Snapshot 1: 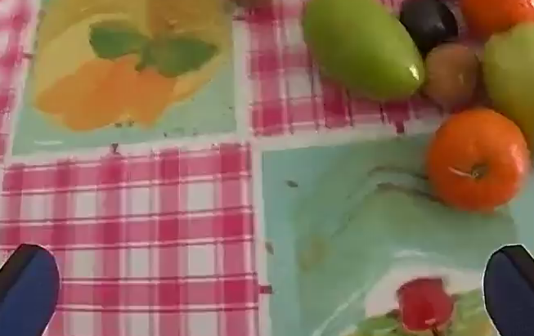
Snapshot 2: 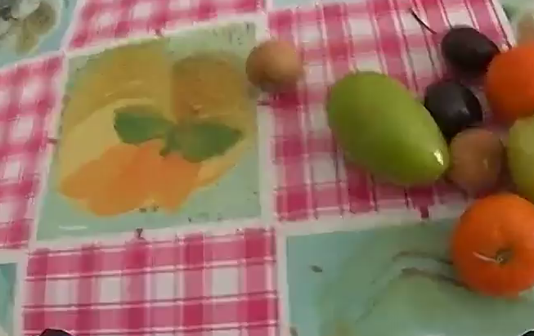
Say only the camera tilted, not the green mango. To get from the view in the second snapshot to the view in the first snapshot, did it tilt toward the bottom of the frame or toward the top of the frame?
toward the bottom of the frame

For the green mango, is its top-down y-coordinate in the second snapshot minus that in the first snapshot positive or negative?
positive

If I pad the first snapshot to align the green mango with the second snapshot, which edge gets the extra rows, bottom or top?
top

